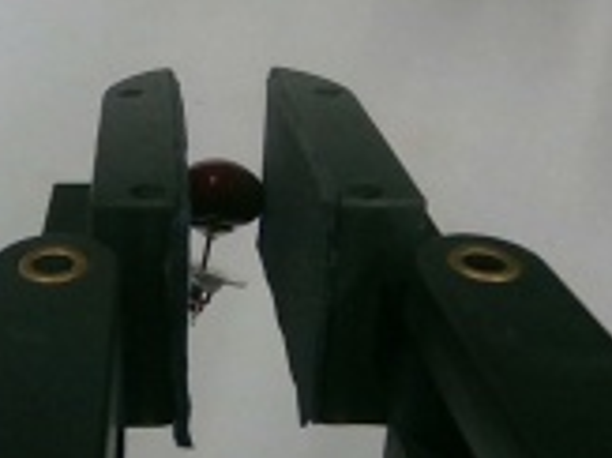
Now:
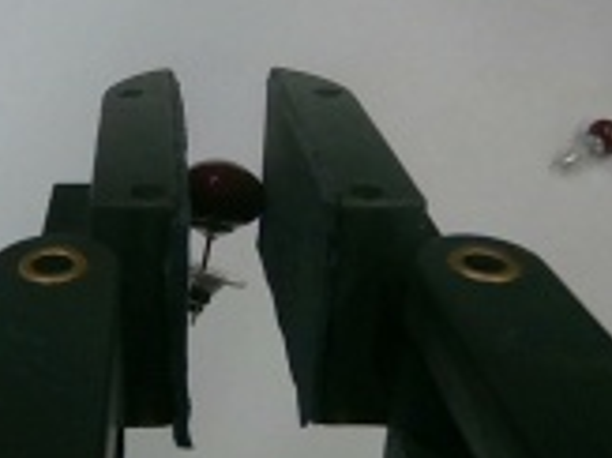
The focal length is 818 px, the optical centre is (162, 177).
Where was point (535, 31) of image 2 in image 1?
[266, 41]
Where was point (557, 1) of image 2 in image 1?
[291, 1]
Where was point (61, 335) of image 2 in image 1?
on the gripper
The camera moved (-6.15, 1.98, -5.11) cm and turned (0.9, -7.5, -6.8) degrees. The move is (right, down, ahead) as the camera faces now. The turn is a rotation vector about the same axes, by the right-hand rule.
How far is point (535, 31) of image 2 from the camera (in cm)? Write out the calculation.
Match in image 1: (266, 41)
Lens distortion: small
Without the rotation = (266, 41) rotated by (-0.9, 7.5, 6.8) degrees = (392, 71)
Parallax in x = 392 - 535 = -143 px
Pixels from centre = 392 - 162 = 230 px
Depth = (focal length * move right - pixels from centre * move ahead) / parallax = (818 * (-6.15) - 230 * (-5.11)) / (-143) = (-5030.7 - (-1175.3)) / (-143) = -3855.4 / (-143) = 27.0 cm
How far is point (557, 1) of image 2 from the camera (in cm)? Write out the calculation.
Match in image 1: (291, 1)
Lens distortion: small
Without the rotation = (291, 1) rotated by (-0.9, 7.5, 6.8) degrees = (423, 32)
Parallax in x = 423 - 557 = -134 px
Pixels from centre = 423 - 162 = 261 px
Depth = (focal length * move right - pixels from centre * move ahead) / parallax = (818 * (-6.15) - 261 * (-5.11)) / (-134) = (-5030.7 - (-1333.71)) / (-134) = -3696.99 / (-134) = 27.6 cm
